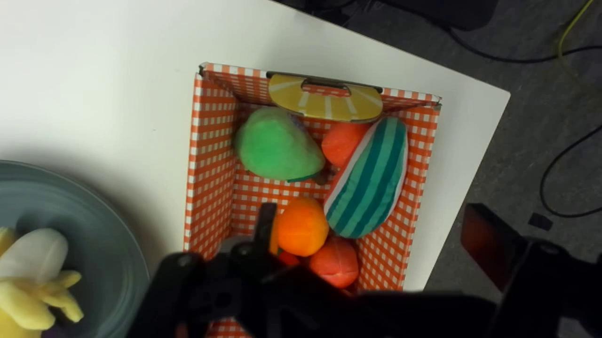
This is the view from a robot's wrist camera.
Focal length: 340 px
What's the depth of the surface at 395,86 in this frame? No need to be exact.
35 cm.
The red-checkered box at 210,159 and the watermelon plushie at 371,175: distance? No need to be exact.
13 cm.
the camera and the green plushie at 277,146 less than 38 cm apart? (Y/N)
Y.
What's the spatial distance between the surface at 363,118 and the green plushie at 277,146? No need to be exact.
9 cm.
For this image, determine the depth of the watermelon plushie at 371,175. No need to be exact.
27 cm.
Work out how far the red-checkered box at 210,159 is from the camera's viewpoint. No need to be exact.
28 cm.
